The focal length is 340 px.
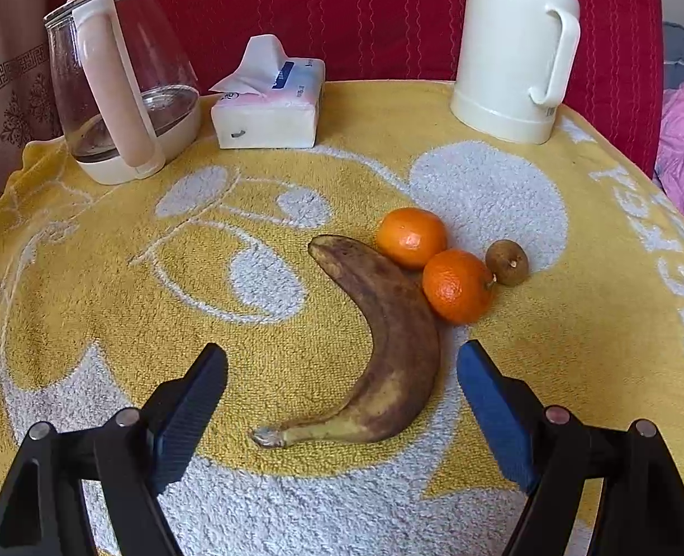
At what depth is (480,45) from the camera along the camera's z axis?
0.260 metres

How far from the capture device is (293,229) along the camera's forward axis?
0.215 m

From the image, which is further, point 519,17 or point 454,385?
point 519,17

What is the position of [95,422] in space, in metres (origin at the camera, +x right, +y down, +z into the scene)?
(-0.129, 0.079, 0.135)

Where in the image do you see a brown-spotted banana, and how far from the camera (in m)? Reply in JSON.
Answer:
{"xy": [390, 348], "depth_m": 0.147}

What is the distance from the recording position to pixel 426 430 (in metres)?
0.144

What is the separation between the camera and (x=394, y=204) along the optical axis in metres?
0.236

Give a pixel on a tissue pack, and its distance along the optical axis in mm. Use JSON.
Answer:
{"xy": [267, 108], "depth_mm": 258}

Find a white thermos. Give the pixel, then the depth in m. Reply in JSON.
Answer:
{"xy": [519, 36], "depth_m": 0.223}

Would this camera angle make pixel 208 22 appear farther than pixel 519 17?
Yes

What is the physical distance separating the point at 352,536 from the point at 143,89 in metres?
0.361

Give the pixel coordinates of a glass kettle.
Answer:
[122, 86]

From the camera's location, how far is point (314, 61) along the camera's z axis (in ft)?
1.042

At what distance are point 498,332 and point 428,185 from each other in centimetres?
12.8

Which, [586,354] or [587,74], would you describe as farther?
[587,74]

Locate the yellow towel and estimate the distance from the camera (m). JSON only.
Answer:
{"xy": [122, 304], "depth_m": 0.183}

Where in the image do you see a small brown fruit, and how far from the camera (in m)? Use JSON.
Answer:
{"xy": [506, 262], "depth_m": 0.182}

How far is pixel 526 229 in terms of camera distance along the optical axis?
0.222 meters

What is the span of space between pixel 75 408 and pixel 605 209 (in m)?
0.420

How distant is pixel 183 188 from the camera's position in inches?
10.01

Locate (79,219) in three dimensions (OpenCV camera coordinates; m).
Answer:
(-0.228, -0.046, 0.232)

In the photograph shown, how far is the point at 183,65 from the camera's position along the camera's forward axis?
26.6cm

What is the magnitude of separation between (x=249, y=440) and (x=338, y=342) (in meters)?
0.066
